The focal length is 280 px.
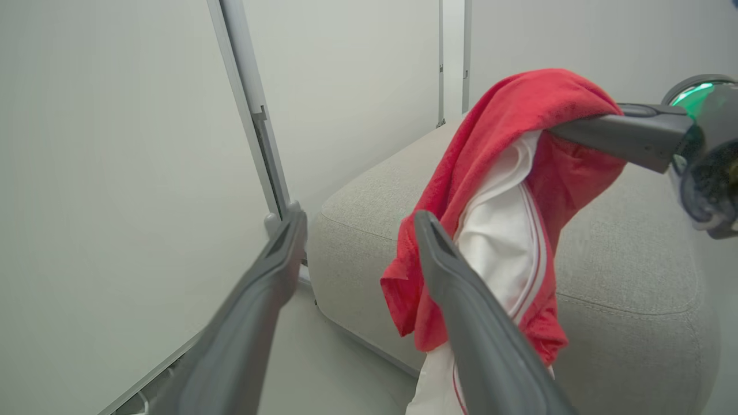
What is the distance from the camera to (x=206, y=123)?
0.555 metres

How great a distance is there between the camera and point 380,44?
0.966 metres

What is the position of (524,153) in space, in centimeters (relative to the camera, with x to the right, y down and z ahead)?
(7.7, -2.3, 13.9)

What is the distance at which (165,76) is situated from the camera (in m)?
0.482

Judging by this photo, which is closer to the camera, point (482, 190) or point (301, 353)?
point (482, 190)

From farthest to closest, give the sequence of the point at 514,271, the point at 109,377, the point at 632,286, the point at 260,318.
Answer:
the point at 109,377 → the point at 632,286 → the point at 514,271 → the point at 260,318

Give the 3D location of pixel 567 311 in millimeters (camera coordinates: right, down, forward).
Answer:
(200, 114, 280)

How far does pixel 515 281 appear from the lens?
5.41 inches

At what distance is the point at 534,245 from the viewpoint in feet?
0.465

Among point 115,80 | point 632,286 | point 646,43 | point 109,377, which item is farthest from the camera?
point 646,43

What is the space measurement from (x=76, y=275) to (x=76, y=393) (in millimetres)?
213

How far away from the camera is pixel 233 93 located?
23.28 inches

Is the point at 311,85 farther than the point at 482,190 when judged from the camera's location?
Yes

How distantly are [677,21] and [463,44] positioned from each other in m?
0.708

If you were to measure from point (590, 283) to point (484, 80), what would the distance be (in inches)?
47.47

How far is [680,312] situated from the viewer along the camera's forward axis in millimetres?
249

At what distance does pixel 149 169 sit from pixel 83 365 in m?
0.351

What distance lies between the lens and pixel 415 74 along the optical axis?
1201 mm

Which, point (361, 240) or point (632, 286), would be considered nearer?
point (632, 286)

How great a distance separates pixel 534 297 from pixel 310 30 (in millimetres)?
787

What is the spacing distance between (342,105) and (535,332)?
0.825 m

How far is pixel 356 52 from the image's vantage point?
0.875m

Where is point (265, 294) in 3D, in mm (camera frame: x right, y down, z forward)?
(-26, 24, 71)
